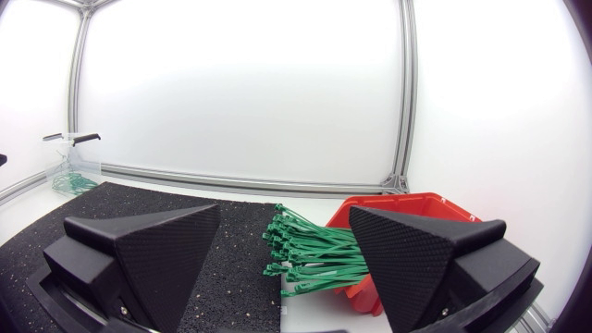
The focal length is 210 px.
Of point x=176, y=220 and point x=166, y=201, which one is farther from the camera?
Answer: Point x=166, y=201
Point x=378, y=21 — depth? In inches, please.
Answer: 21.1 inches
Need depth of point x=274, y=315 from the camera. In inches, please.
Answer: 8.0 inches
